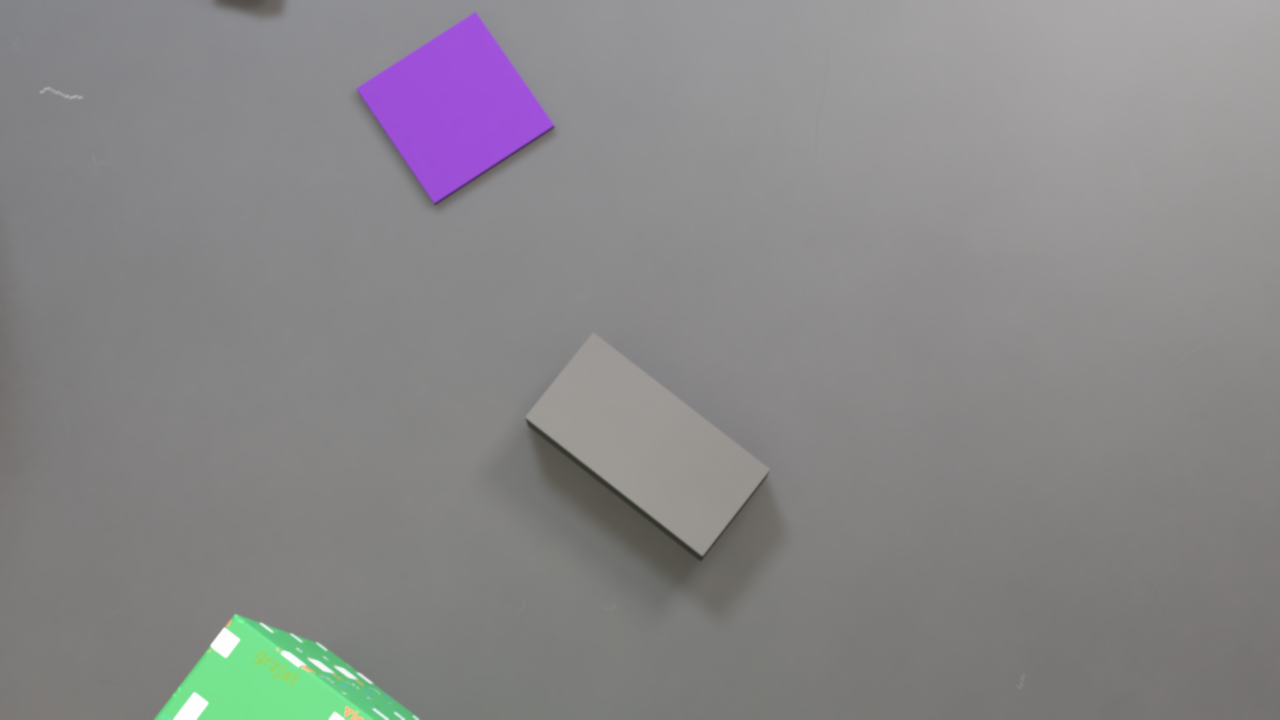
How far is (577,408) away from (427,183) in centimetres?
9.6

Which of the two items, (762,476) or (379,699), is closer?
(379,699)

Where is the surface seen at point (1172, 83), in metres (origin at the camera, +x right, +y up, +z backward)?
(0.180, 0.094, -0.753)

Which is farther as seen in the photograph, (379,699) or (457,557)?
(457,557)

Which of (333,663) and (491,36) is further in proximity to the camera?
(491,36)

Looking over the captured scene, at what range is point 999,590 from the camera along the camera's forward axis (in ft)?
2.372

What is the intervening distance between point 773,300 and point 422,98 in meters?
0.136

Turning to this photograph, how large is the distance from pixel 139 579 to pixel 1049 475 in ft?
0.982

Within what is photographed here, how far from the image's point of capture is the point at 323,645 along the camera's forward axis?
72.0 cm

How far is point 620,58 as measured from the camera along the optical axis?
2.476 ft

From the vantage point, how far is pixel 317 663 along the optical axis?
0.613 metres

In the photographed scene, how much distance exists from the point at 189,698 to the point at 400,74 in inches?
10.42

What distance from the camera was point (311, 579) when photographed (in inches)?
28.49

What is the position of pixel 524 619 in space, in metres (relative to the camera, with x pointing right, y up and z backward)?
(-0.037, -0.084, -0.721)

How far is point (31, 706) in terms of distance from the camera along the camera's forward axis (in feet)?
2.351

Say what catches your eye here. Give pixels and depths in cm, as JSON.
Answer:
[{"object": "block", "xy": [647, 446], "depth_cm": 71.1}]

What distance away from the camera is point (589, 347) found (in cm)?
71.7

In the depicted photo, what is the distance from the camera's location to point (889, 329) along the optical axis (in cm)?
73.8
